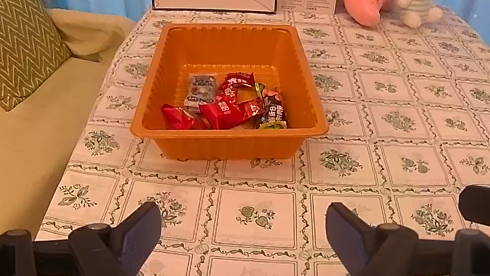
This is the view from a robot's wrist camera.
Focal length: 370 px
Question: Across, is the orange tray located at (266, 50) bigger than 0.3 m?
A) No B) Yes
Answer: A

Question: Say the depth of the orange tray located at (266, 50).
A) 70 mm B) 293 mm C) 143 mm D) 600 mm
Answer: D

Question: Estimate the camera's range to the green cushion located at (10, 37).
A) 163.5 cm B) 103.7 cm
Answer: B

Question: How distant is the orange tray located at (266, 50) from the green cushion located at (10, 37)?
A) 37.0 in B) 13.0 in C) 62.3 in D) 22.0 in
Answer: A

